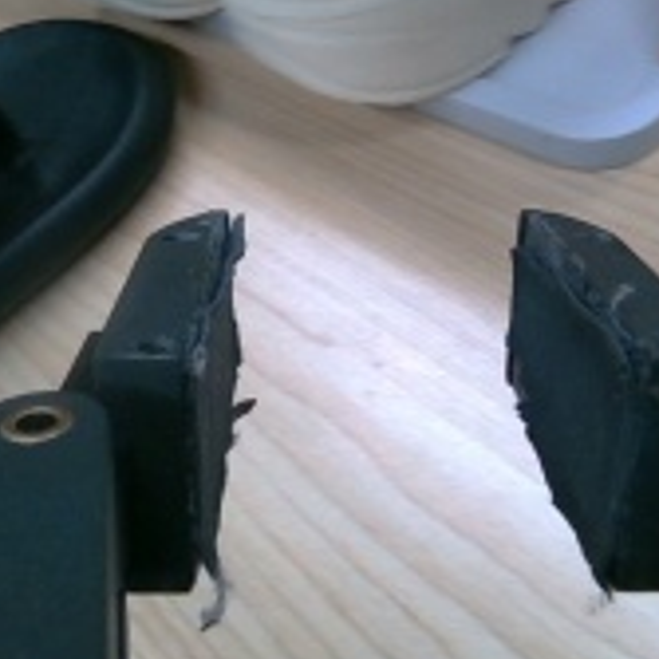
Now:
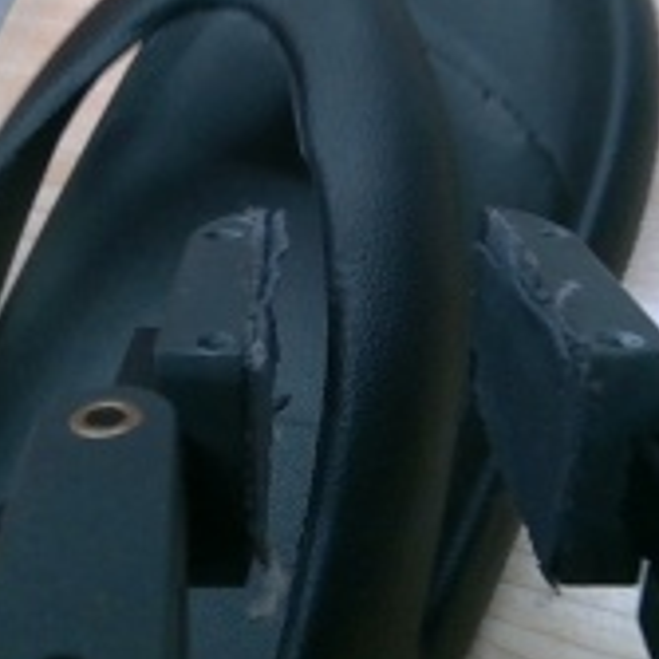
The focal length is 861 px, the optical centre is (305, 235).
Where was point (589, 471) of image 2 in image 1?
on the gripper
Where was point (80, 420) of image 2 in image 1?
on the gripper
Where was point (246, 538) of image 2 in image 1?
on the gripper
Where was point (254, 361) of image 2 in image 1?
on the gripper
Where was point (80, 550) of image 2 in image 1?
on the gripper
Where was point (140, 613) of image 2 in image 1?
on the gripper
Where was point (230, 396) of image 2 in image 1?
on the gripper
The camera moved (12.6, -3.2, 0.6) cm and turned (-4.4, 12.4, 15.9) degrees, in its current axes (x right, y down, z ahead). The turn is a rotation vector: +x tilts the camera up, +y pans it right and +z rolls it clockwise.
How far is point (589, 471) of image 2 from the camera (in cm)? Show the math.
In image 1: it moves with the camera, so can't triangulate
Depth by eye ≈ 7.5 cm
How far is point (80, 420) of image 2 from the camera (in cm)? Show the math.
In image 1: it moves with the camera, so can't triangulate
Depth by eye ≈ 7.1 cm
